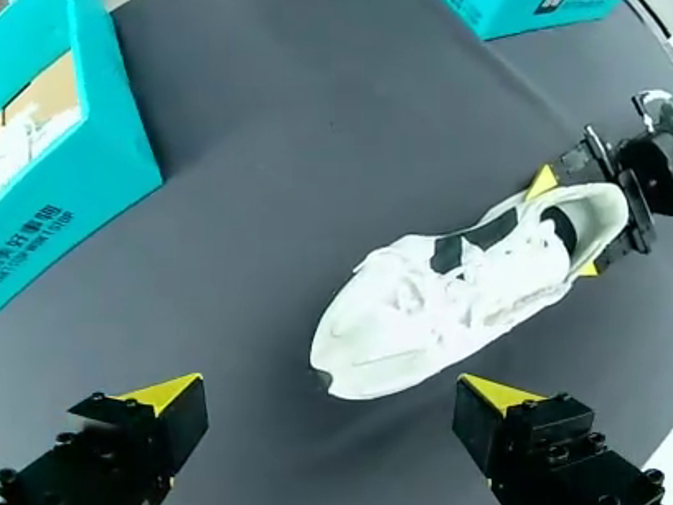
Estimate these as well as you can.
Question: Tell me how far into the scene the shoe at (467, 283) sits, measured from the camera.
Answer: 232 millimetres

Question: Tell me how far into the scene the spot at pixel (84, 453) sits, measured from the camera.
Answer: 53 millimetres

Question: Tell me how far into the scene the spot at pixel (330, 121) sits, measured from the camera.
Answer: 323 millimetres

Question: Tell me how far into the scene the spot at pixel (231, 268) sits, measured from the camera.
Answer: 301 millimetres

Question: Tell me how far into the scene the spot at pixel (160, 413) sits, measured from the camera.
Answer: 77 millimetres

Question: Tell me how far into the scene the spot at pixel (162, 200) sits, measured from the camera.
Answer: 305 millimetres

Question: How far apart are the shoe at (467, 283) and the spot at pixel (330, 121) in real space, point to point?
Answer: 200 millimetres

